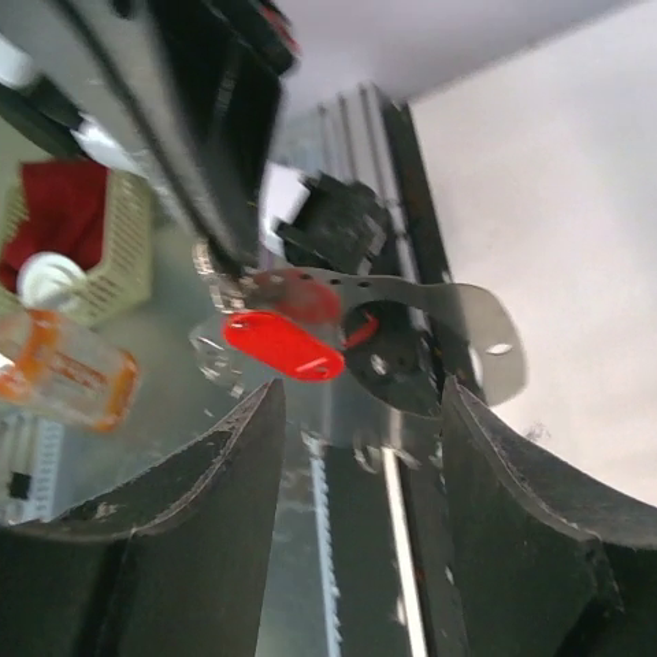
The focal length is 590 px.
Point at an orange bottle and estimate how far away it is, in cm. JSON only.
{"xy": [45, 366], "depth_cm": 57.2}
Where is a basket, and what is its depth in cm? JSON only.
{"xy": [118, 286], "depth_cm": 71.6}
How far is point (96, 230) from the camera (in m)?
0.793
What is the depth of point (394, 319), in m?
0.568
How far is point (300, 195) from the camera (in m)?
0.483
